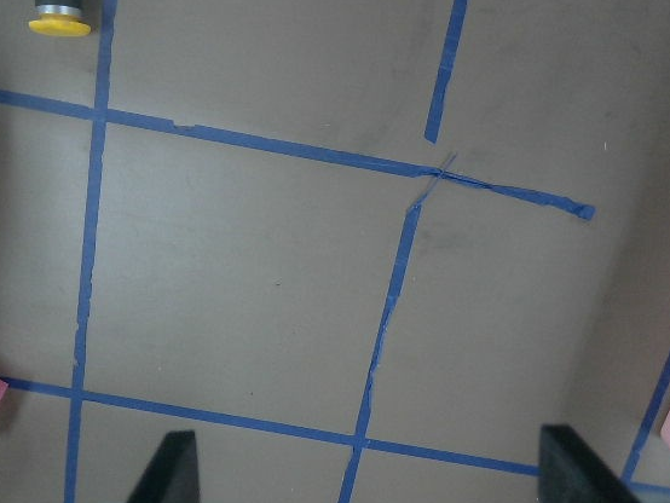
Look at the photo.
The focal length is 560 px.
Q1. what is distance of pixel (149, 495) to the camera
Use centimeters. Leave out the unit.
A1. 11.5

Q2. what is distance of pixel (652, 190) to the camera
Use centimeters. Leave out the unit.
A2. 42.4

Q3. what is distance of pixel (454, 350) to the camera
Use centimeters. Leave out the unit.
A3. 46.1

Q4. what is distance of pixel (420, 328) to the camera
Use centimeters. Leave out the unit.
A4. 45.6

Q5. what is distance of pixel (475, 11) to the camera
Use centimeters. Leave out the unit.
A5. 38.8

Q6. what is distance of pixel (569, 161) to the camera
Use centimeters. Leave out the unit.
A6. 41.8

